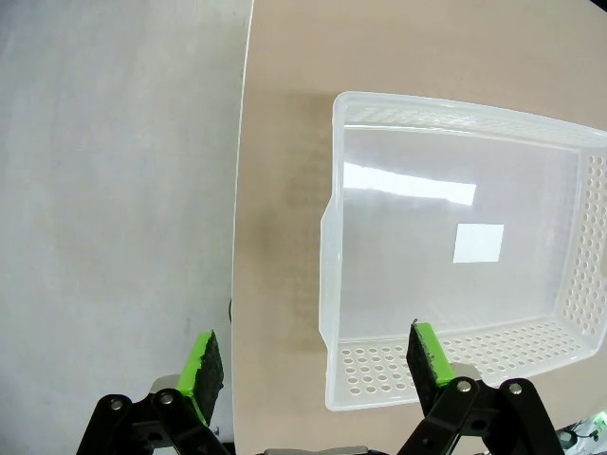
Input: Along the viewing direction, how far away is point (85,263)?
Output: 115.9 cm
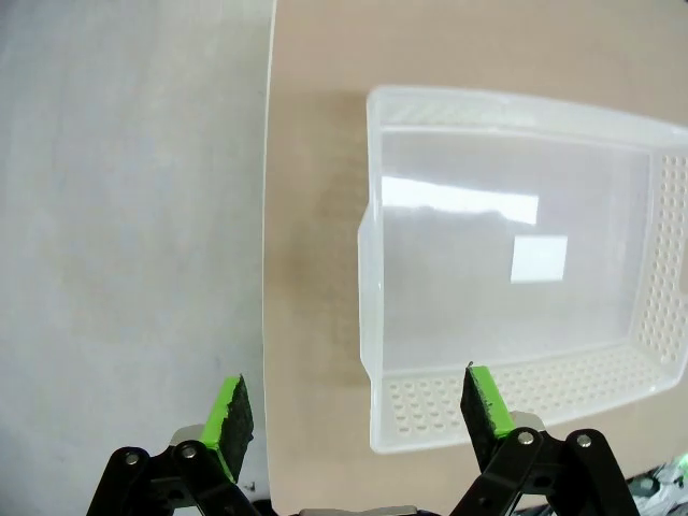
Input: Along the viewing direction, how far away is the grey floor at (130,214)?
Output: 110.0 cm
